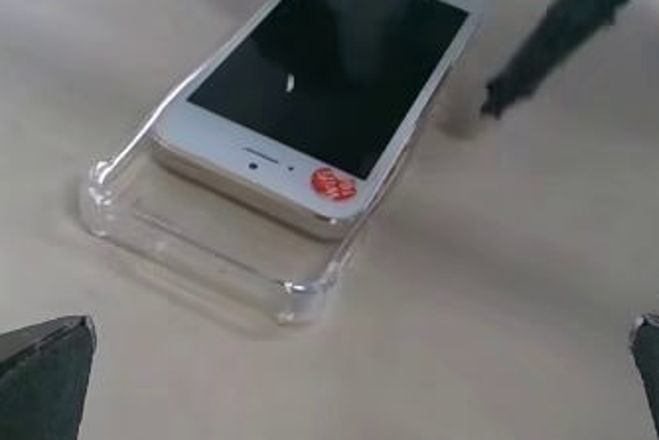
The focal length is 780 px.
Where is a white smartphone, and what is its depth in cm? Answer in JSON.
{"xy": [300, 117], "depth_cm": 20.0}
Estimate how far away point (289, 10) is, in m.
0.23
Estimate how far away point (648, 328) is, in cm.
9.8
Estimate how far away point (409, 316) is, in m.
0.18
